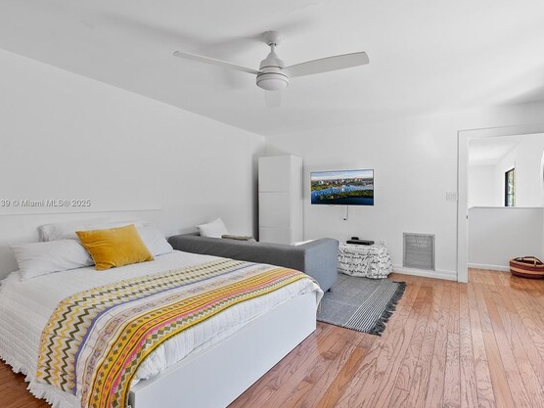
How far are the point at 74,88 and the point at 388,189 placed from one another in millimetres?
4256

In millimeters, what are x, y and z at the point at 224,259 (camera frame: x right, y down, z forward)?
(-452, 535, 2868)

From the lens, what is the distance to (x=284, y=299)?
219 centimetres

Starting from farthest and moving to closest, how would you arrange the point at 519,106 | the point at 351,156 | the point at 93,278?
the point at 351,156
the point at 519,106
the point at 93,278

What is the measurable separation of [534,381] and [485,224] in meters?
3.62

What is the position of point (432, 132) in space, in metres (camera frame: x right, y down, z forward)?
(2.35, -1.04, 4.30)

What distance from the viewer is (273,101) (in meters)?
2.85

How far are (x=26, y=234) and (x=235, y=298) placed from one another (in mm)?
2106

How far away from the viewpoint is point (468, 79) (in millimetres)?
3007

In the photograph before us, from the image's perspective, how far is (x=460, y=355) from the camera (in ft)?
7.12

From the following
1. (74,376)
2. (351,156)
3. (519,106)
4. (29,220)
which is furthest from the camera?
(351,156)

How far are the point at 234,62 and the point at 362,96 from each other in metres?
1.65

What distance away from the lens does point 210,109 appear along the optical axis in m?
4.07

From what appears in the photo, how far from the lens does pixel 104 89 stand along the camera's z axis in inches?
128

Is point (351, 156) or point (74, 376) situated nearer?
point (74, 376)

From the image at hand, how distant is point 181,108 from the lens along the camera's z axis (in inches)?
161

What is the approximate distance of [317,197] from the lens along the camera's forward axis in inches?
202

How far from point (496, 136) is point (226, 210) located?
157 inches

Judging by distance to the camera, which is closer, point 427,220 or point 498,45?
point 498,45

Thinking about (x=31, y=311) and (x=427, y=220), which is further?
(x=427, y=220)

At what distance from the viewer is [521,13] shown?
1916 mm

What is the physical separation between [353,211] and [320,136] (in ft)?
4.74

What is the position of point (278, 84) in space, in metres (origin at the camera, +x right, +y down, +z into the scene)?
(0.05, -0.93, 2.31)
